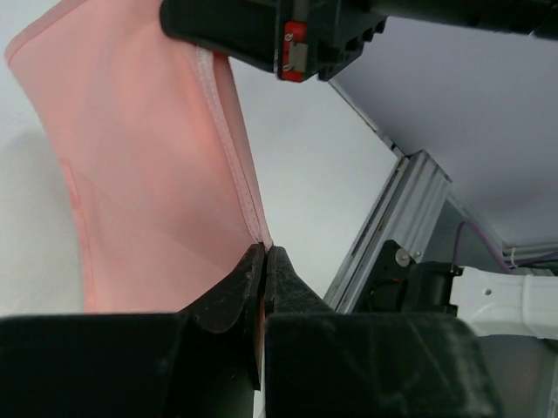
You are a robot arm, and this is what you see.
is the spot at (532, 349) further away than 2 m from cam
(A) Yes
(B) No
Answer: B
Identify the one closer to the camera: the spot at (303, 23) or the spot at (218, 42).
(A) the spot at (218, 42)
(B) the spot at (303, 23)
Answer: B
depth from camera for the spot at (476, 43)
(A) 0.456 m
(B) 0.280 m
Answer: A
Please estimate how far the spot at (218, 42) lies from the spot at (323, 380).
(A) 0.284 m
(B) 0.162 m
Answer: B
Estimate the true distance between the spot at (476, 43) and the spot at (532, 349).
(A) 0.606 m
(B) 0.352 m
Answer: A
What distance is the spot at (401, 328) from the camera at?
(A) 0.032 m
(B) 0.021 m
Answer: A
